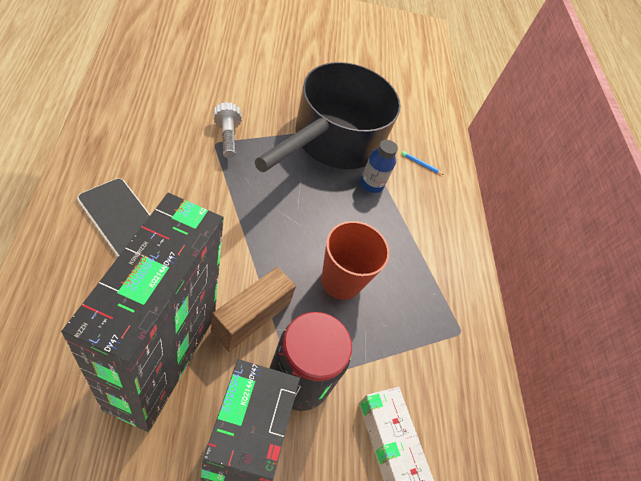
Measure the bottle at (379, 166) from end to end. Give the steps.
Physical size ≈ 9.4 cm
Endpoints: (367, 190), (392, 141)
Apparent size = √((392 − 367)² + (190 − 141)²) = 55 px
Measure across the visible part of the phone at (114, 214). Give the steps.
Physical size ≈ 7.3 cm
Endpoints: (96, 227), (137, 198)
Apparent size = √((137 − 96)² + (227 − 198)²) = 50 px
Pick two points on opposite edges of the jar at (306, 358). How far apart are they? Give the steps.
Physical size ≈ 8.0 cm
Endpoints: (279, 338), (337, 381)
Apparent size = √((337 − 279)² + (381 − 338)²) = 72 px
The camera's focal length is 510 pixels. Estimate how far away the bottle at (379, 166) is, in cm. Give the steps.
Distance = focal length × physical size / apparent size = 510 × 9.4 / 55 = 87.2 cm
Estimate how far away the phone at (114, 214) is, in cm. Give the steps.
Distance = focal length × physical size / apparent size = 510 × 7.3 / 50 = 74.5 cm
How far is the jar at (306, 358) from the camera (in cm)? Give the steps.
Distance = focal length × physical size / apparent size = 510 × 8.0 / 72 = 56.7 cm
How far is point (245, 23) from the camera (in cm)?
106.1
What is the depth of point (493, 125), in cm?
138.1
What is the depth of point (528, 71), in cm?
123.7
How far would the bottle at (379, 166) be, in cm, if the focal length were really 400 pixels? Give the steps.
Distance = focal length × physical size / apparent size = 400 × 9.4 / 55 = 68.4 cm
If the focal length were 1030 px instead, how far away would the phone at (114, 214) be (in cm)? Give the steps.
Distance = focal length × physical size / apparent size = 1030 × 7.3 / 50 = 150.4 cm
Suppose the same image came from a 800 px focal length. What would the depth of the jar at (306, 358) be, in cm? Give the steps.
Distance = focal length × physical size / apparent size = 800 × 8.0 / 72 = 88.9 cm
